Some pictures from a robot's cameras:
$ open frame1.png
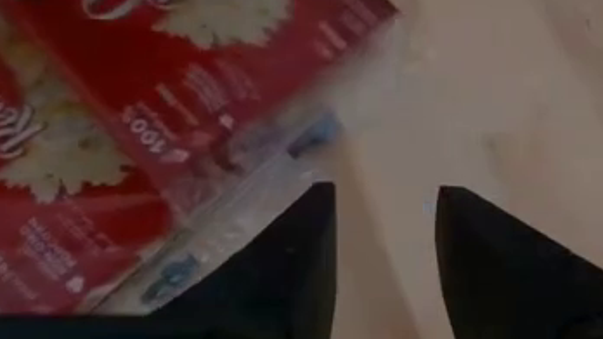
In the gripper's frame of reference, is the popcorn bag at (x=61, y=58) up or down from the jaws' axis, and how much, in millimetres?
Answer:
16 mm up
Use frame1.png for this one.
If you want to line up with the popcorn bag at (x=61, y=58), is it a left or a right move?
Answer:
Left
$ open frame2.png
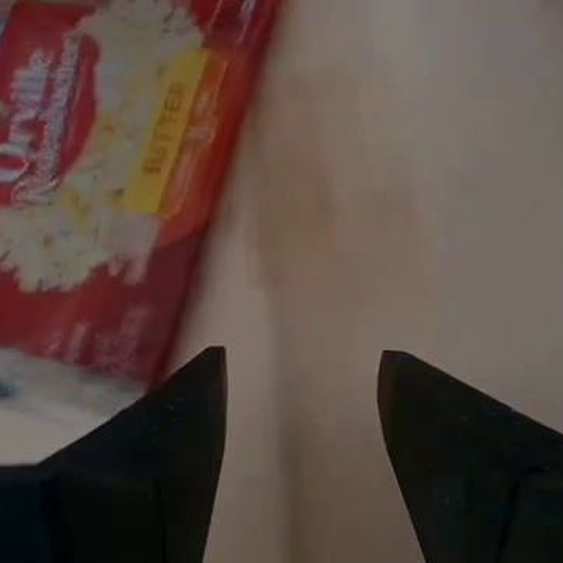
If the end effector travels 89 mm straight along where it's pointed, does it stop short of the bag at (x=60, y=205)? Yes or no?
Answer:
No
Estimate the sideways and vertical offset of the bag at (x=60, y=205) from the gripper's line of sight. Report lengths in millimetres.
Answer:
77 mm to the left, 24 mm up
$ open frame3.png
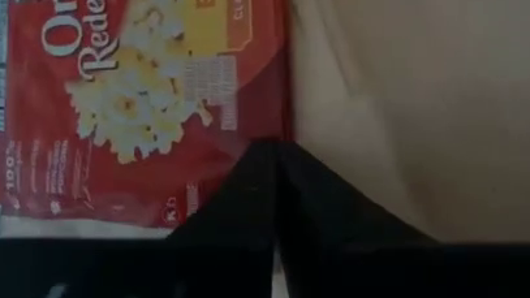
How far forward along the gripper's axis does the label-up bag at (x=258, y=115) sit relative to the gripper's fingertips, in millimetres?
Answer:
7 mm
